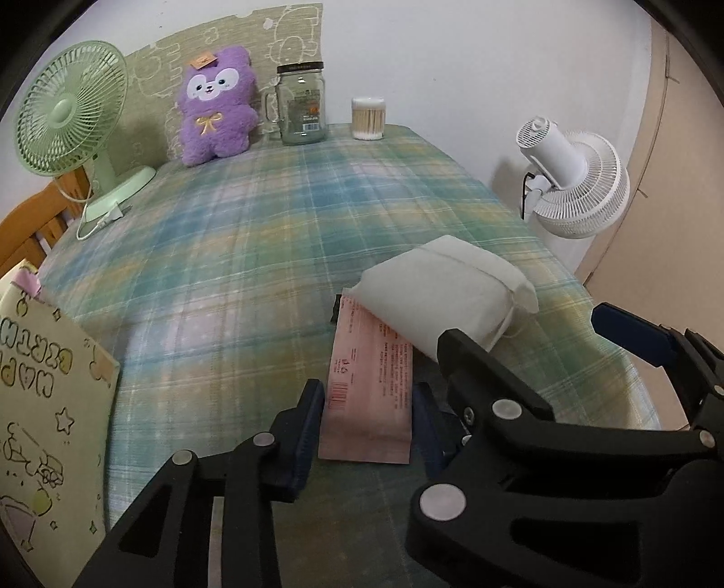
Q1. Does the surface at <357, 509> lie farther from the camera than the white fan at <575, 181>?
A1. no

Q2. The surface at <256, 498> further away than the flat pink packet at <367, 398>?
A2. no

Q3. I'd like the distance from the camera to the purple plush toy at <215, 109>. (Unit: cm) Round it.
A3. about 29 cm

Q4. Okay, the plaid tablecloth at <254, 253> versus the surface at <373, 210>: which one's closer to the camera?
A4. the plaid tablecloth at <254, 253>

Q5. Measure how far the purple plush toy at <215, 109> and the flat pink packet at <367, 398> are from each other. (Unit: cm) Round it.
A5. about 46 cm

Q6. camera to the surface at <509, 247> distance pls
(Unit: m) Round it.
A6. about 0.21 m

